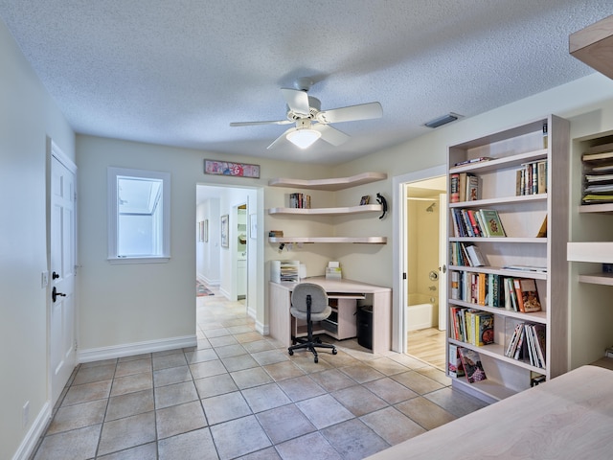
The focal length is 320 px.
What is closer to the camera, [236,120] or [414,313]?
[236,120]

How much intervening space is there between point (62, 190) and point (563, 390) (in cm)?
362

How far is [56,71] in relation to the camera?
84.5 inches

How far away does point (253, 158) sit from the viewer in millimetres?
4367

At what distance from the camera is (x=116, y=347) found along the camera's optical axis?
11.9ft

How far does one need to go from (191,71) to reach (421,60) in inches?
58.6

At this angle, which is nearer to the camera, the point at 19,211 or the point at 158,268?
the point at 19,211

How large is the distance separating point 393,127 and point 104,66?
8.03 feet

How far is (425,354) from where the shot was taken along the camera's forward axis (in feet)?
12.2

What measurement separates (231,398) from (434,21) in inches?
118

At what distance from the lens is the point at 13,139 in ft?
5.98

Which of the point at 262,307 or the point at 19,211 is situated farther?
the point at 262,307

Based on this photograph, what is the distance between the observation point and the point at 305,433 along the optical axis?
2240 mm

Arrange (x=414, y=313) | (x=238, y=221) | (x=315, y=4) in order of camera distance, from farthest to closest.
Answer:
(x=238, y=221) → (x=414, y=313) → (x=315, y=4)

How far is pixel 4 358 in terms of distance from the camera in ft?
5.59

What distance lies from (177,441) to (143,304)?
1.99 m

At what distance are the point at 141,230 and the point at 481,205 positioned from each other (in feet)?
12.1

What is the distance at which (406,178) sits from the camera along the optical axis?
11.9 feet

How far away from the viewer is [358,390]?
2.84 m

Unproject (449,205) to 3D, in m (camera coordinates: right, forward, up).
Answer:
(1.25, 2.82, 0.21)

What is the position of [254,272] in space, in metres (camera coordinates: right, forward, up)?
(-0.82, 5.07, -0.67)

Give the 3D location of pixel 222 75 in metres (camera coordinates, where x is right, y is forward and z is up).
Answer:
(-0.56, 2.18, 1.04)

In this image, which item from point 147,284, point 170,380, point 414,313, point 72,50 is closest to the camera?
point 72,50
